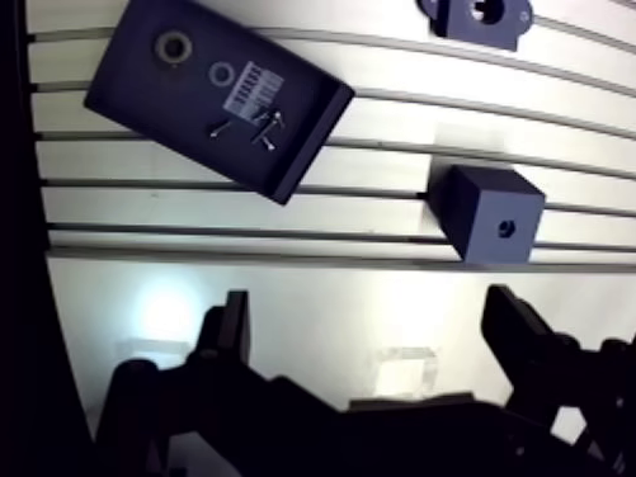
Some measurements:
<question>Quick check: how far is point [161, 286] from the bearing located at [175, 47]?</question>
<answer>~24.8 centimetres</answer>
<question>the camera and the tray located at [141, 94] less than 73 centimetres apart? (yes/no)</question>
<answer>Yes.</answer>
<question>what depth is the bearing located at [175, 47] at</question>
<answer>About 39.4 centimetres from the camera.</answer>
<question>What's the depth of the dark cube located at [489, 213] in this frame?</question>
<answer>It's about 43.1 centimetres away.</answer>
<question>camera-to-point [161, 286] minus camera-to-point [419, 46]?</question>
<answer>by 6.8 centimetres</answer>
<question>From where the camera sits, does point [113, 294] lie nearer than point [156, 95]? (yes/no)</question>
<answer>No.</answer>
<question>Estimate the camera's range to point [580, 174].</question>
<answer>Close to 50.2 centimetres.</answer>
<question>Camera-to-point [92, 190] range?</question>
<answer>It's 45.2 centimetres away.</answer>
